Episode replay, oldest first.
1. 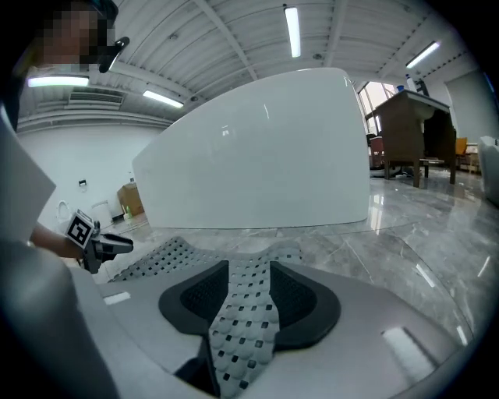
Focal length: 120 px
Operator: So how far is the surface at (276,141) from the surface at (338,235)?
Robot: Around 35.2cm.
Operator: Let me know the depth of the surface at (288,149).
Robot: The surface at (288,149) sits about 34.9cm away.
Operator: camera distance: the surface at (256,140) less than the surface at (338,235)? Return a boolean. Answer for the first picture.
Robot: false
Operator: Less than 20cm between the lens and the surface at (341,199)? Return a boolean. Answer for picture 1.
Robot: false
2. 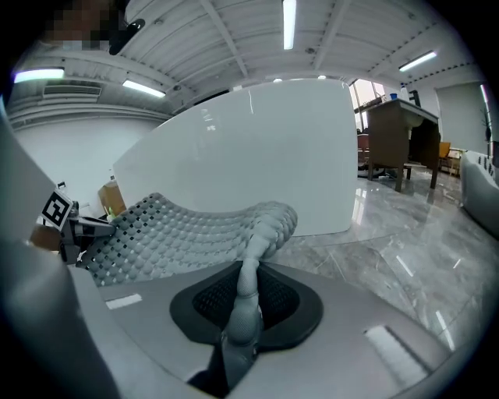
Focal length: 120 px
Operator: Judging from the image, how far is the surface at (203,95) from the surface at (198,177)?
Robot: 392.0cm or so.
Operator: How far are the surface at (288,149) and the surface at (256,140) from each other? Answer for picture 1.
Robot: Approximately 11.1cm.
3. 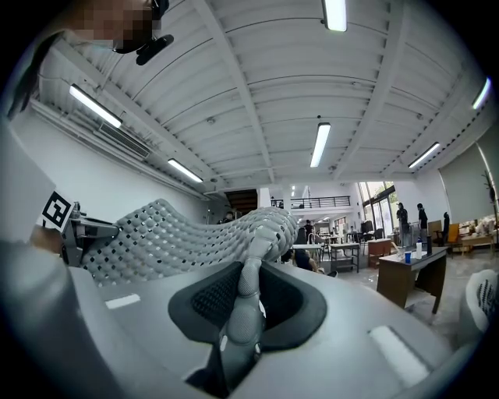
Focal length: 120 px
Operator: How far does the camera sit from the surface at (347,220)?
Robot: Close to 396.6cm.
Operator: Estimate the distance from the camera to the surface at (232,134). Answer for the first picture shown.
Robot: Somewhere near 38.8cm.
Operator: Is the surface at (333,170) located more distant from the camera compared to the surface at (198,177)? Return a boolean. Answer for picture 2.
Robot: false
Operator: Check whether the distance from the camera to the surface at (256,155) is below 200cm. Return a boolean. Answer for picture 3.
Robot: false
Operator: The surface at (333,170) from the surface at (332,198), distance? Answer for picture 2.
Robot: Estimated: 9.5cm.
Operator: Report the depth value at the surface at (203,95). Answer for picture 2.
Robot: It's about 266.0cm away.
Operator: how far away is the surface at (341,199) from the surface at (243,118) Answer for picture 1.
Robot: The distance is about 43.1cm.
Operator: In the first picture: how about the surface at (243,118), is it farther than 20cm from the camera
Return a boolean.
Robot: true
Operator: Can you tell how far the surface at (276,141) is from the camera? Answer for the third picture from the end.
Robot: That's 35.1cm.
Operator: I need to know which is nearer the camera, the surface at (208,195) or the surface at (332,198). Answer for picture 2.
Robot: The surface at (332,198) is closest.
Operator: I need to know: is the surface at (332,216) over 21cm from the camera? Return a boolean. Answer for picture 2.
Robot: true
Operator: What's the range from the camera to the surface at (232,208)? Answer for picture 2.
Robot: 45.1cm or so.
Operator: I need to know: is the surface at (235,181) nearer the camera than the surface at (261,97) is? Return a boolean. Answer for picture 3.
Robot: false
